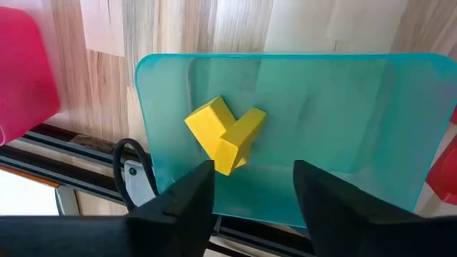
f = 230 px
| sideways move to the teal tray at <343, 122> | 90 mm right. |
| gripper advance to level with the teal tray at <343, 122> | 99 mm. |
